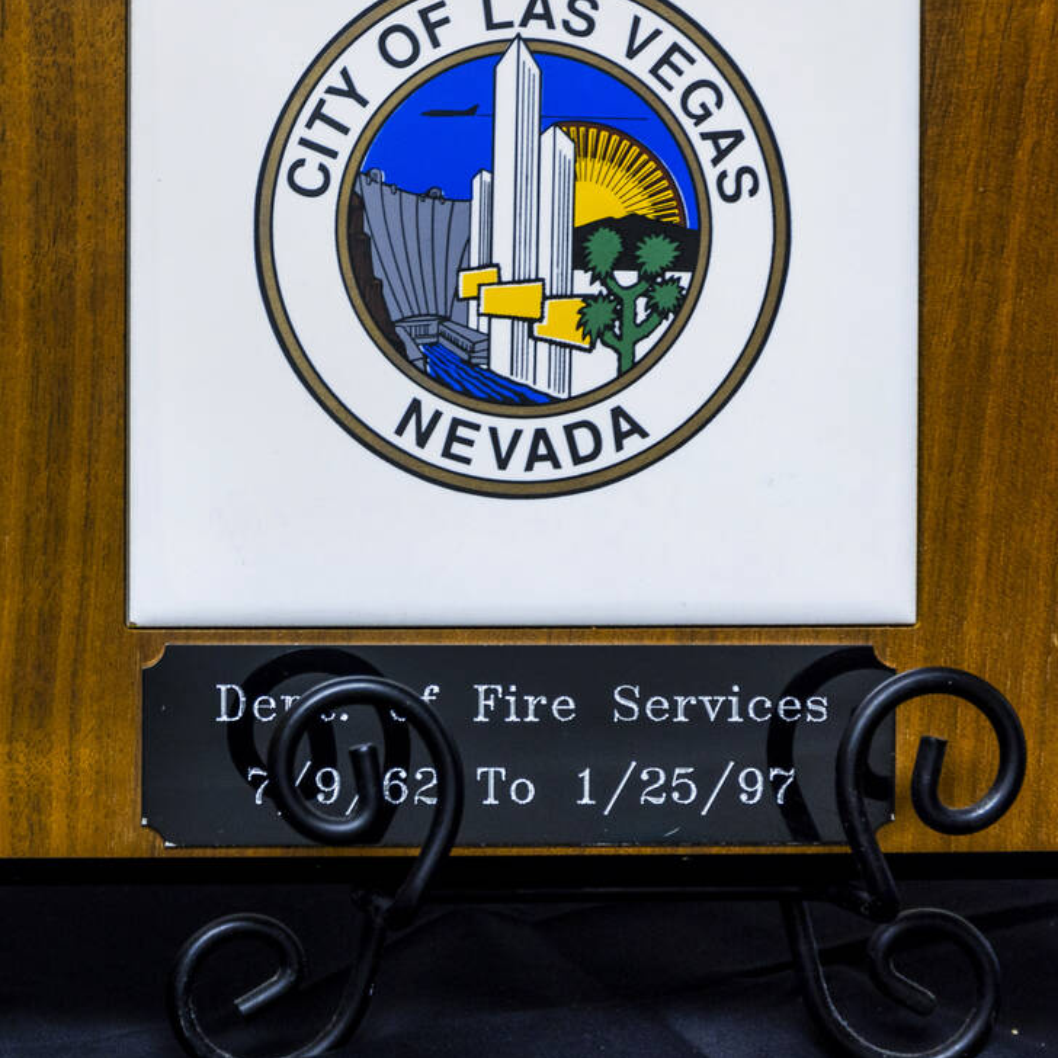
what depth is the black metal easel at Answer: 47.7 cm
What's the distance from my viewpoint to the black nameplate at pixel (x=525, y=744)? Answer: 47.1 cm
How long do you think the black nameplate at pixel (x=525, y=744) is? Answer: 14.4 cm
